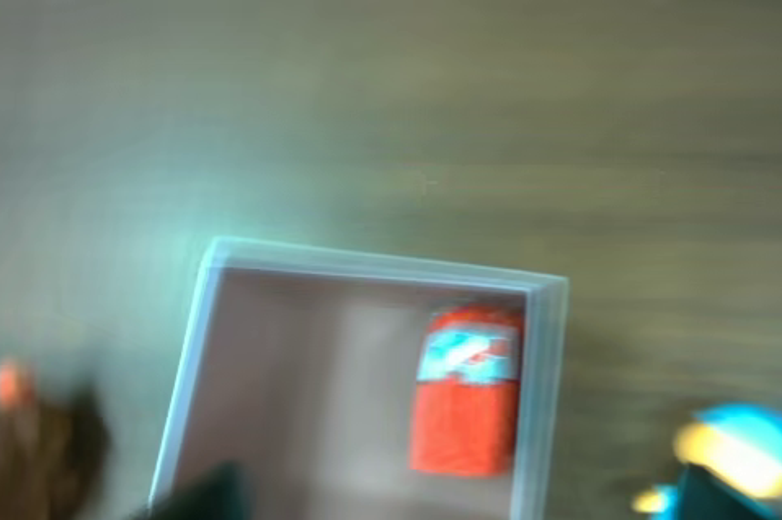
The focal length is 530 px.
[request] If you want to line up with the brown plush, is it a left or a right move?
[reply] Left, as far as I can tell.
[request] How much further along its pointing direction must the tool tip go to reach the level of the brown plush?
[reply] About 19.4 centimeters.
